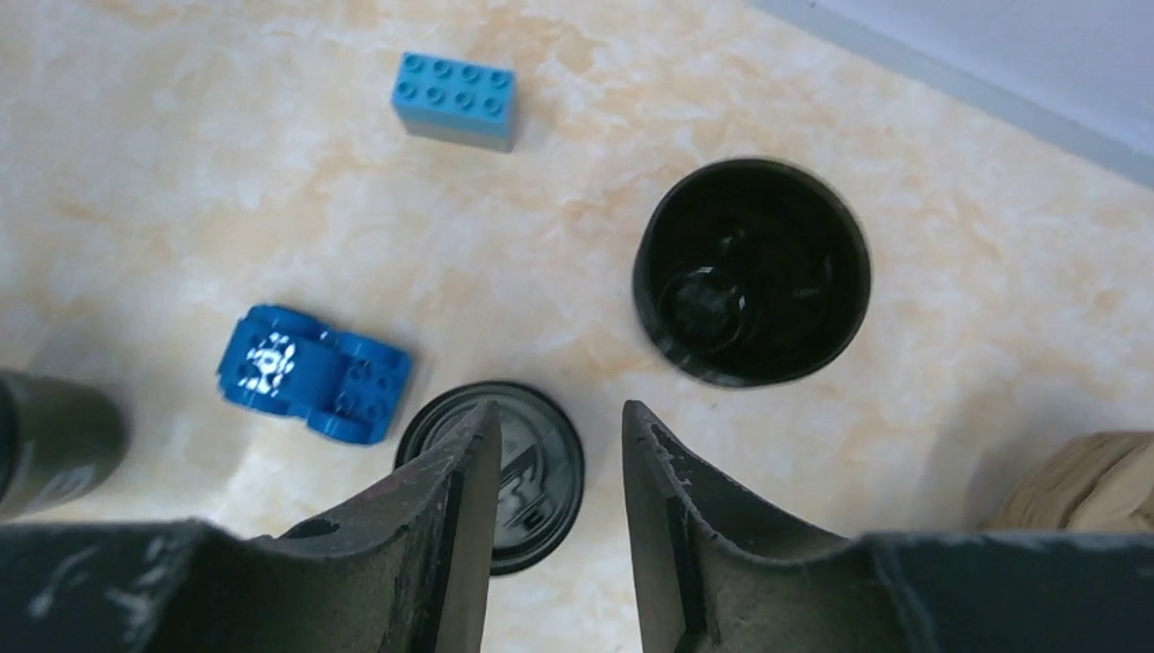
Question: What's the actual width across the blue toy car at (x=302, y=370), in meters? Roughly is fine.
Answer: Approximately 0.05 meters

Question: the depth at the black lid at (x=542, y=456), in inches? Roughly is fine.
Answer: Approximately 11 inches

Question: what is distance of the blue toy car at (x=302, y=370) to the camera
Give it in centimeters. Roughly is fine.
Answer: Approximately 30 centimeters

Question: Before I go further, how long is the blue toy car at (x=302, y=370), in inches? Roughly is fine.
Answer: Approximately 4 inches

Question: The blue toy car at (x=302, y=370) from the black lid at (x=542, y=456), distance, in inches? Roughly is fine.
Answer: Approximately 5 inches

